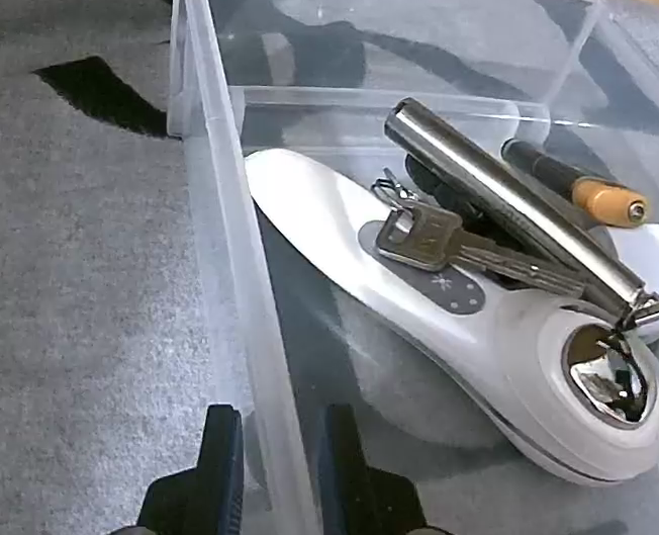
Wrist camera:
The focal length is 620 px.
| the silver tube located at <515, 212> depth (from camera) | 17.7 centimetres |
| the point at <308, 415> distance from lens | 16.5 centimetres |
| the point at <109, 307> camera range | 16.9 centimetres |
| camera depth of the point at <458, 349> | 16.3 centimetres |
